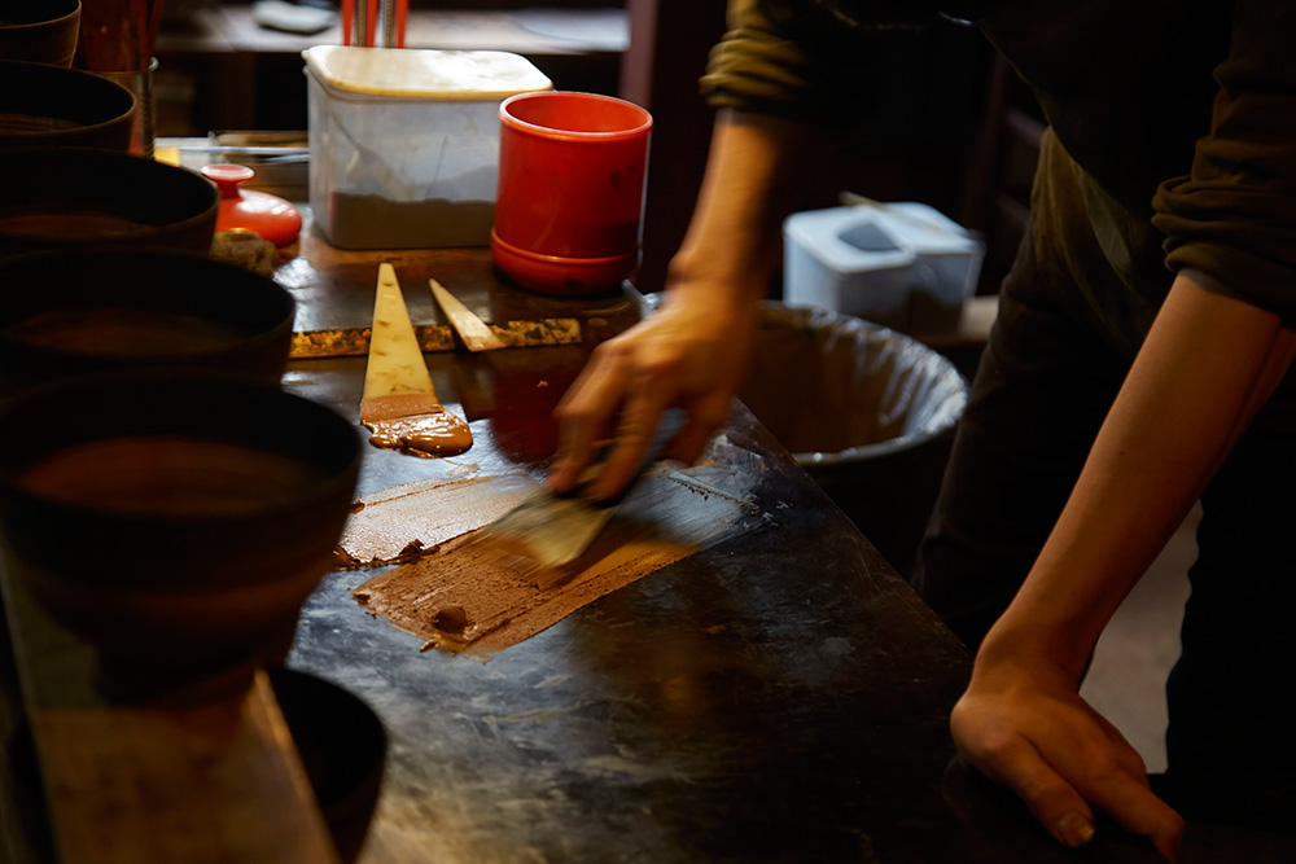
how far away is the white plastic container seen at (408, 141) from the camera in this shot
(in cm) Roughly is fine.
142
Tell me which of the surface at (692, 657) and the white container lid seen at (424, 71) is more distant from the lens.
white container lid seen at (424, 71)
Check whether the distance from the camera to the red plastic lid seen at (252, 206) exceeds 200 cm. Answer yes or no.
No
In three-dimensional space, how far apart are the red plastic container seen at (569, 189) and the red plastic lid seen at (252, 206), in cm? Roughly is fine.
26
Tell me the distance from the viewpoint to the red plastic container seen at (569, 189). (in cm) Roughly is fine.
136
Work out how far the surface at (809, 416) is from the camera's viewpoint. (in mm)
1929
